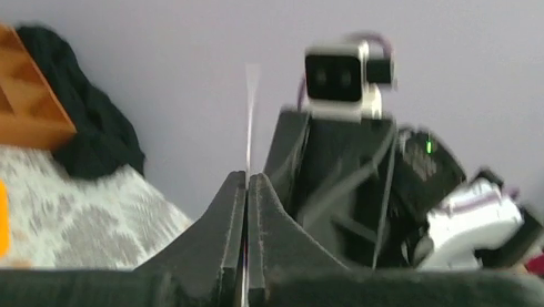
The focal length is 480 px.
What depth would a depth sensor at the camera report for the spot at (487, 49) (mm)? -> 767
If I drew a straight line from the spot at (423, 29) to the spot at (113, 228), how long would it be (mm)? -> 566
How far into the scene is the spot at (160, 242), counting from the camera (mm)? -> 701
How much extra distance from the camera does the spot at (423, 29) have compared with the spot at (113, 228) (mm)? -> 125
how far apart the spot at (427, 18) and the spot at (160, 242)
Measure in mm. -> 546
